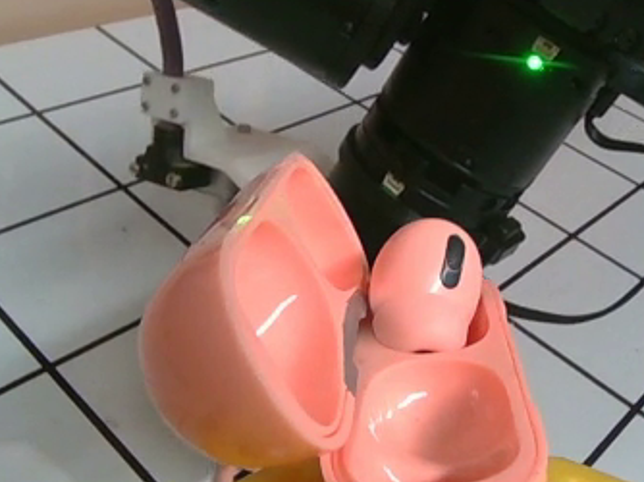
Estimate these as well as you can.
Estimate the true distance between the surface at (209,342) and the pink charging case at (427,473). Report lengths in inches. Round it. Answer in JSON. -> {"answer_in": 1}
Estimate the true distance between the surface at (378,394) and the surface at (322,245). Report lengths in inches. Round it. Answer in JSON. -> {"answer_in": 1}
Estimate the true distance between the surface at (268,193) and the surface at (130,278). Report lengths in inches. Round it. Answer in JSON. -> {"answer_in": 13}
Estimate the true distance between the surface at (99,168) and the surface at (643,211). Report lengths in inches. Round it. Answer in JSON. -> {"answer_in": 14}
